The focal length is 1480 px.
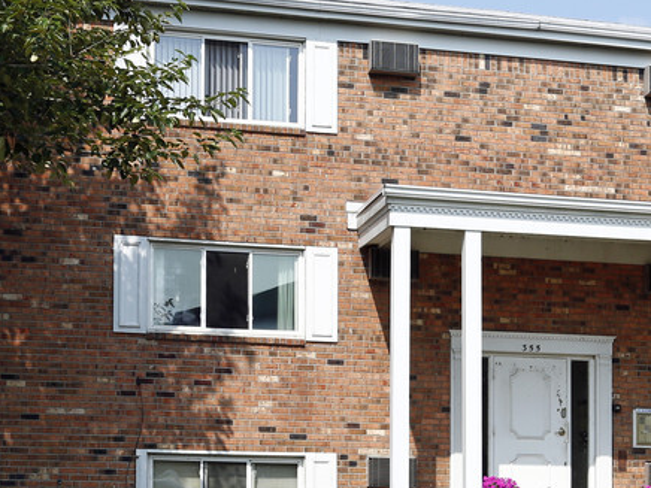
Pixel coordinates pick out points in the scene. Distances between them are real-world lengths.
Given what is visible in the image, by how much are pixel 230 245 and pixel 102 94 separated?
517 centimetres

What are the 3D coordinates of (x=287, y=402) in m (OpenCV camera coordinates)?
(-0.47, 2.00, 18.85)

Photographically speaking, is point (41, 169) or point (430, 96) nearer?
point (41, 169)

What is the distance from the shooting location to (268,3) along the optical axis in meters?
19.1

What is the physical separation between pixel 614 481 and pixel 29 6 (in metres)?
10.4

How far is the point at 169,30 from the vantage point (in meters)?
18.9

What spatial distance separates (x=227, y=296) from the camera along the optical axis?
1904cm

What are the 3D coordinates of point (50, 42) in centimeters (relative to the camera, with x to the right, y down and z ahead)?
(-226, -166, 1261)

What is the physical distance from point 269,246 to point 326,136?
1.61 m

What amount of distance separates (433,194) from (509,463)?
4.29 meters

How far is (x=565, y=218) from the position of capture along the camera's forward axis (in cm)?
1766

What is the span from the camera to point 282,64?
1937 cm

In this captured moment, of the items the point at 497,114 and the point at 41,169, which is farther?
the point at 497,114

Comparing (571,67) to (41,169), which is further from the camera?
(571,67)

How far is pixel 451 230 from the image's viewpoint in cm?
1764

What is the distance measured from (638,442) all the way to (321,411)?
14.0 feet

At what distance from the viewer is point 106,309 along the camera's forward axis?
18.7m

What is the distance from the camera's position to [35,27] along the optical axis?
1240 centimetres

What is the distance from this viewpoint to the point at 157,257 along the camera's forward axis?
62.0ft

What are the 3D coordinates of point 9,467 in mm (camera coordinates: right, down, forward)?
(-3798, 2720, 18372)

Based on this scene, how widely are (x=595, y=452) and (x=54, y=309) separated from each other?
7.17 meters
